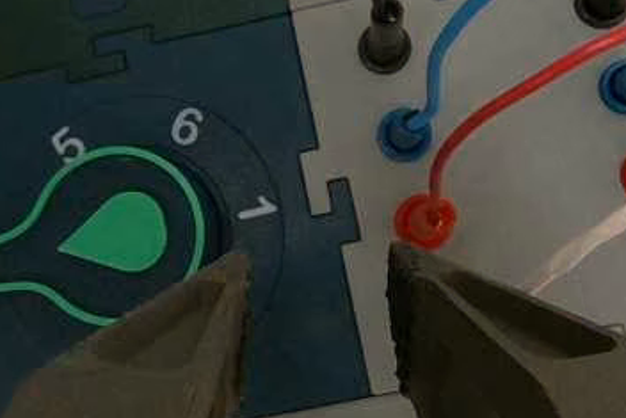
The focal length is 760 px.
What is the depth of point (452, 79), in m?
0.195
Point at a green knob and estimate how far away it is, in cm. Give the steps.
Pixel: (105, 235)
Opposite edges: (96, 264), (159, 204)
Size in the image = √((159 - 96)² + (264 - 204)²) = 87 px
Actual size ≈ 2.0 cm
Depth = focal length × actual size / size in the image = 760 × 2.0 / 87 = 17.5 cm
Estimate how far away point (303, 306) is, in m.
0.189
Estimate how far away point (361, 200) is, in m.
0.192
